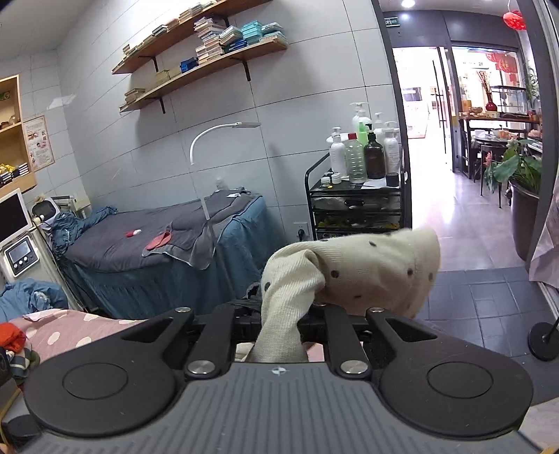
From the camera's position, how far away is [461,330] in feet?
3.400

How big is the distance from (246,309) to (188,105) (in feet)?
5.388

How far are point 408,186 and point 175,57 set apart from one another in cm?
148.2

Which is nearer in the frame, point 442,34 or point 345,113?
point 345,113

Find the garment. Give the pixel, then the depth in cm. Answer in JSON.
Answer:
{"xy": [349, 272], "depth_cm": 10.5}

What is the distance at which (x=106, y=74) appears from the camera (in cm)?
152.8

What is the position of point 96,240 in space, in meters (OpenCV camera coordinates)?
(-1.304, 0.104, 1.513)

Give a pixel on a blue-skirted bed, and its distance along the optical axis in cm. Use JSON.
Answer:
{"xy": [157, 258], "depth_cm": 99.3}

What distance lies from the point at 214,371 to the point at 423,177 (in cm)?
406.4

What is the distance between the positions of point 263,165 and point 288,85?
1.562 feet

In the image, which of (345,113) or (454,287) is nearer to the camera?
(345,113)

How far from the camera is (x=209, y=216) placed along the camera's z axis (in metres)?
1.039

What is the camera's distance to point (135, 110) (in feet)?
5.030

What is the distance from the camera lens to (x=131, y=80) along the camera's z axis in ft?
4.844

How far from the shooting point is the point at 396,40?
2992mm

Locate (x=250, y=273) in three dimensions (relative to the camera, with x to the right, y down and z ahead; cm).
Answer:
(-12.8, 21.3, 111.9)

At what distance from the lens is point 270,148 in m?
1.382

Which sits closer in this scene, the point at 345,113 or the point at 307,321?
the point at 307,321

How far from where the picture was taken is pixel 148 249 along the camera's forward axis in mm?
1029
